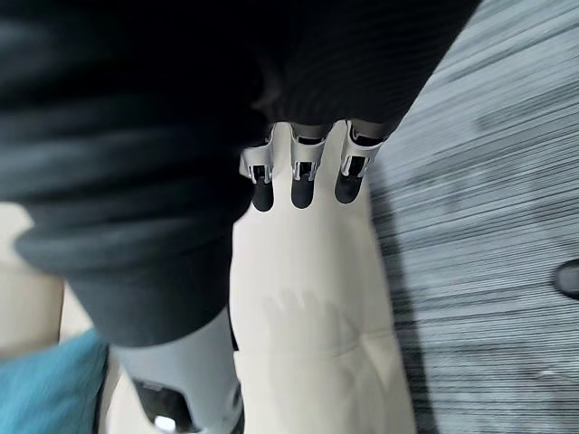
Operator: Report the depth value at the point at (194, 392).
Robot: The range from the camera to the point at (194, 392) is 66 mm.
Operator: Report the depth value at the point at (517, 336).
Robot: The range from the camera to the point at (517, 336) is 451 mm.
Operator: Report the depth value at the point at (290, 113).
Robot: The range from the camera to the point at (290, 113) is 75 mm.
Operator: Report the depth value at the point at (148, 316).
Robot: The range from the camera to the point at (148, 316) is 56 mm.
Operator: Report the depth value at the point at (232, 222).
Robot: The range from the camera to the point at (232, 222) is 62 mm.
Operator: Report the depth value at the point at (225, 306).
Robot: The range from the camera to the point at (225, 306) is 67 mm.
